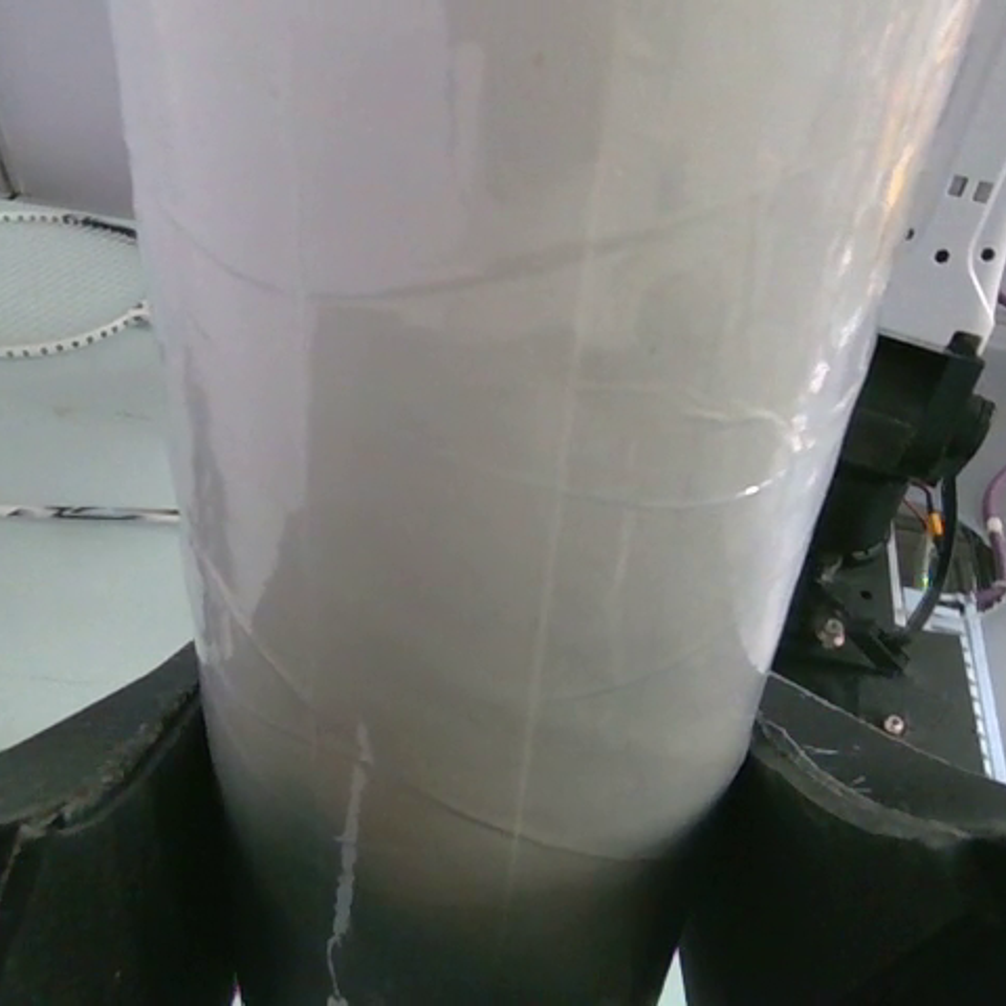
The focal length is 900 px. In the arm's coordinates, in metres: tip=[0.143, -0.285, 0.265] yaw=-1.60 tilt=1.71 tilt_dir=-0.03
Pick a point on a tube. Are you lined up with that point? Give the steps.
Tube: pixel (522, 221)
Spot straight below the gripper: below the picture
Error right in the picture ≈ 0.001 m
Error up in the picture ≈ -0.049 m (measured parallel to the ground, though from here the point appears above the landing spot)
Picture right, in the arm's axes = (cos(yaw), sin(yaw)) = (cos(-1.60), sin(-1.60)) = (-0.029, -1.000)
Picture up, in the arm's axes = (-sin(yaw), cos(yaw)) = (1.000, -0.029)
Move = error right × picture right + error up × picture up = 0.001 × (-0.029, -1.000) + (-0.049) × (1.000, -0.029) = (-0.049, 0.000) m
Target = tip + move = (0.143, -0.285) + (-0.049, 0.000) = (0.094, -0.285) m
Distance to move = √((-0.049)² + 0.000²) = 0.049 m
Lined up (within 0.02 m)? 0.049 ≥ 0.02, so no
